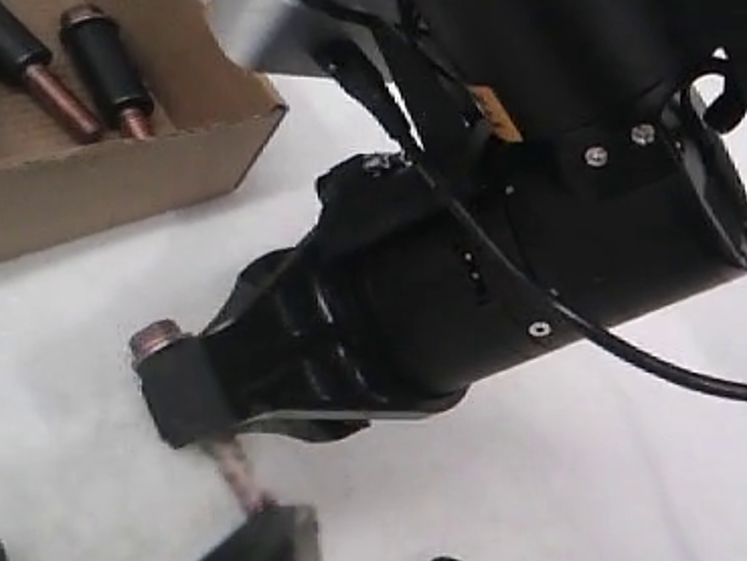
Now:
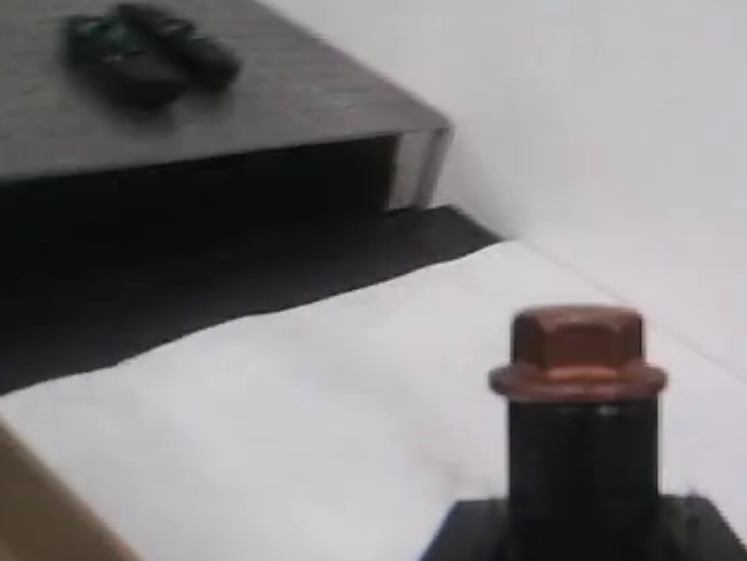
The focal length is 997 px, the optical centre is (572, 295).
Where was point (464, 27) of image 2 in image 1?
out of view
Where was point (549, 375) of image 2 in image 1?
moved
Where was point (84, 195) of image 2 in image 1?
out of view
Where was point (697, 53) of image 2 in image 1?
out of view
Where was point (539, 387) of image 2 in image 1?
moved
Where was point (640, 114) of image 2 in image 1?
out of view
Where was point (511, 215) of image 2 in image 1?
out of view
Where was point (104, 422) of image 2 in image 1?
out of view
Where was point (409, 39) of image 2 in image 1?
out of view
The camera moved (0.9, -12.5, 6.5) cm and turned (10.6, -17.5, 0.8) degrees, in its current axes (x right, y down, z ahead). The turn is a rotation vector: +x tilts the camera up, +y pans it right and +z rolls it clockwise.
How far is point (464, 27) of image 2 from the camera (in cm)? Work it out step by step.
Match in image 1: out of view, so can't triangulate
Depth by eye ≈ 61.0 cm
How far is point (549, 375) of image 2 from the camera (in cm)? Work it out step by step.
Match in image 1: it moved, so can't triangulate
Depth by eye ≈ 10.4 cm
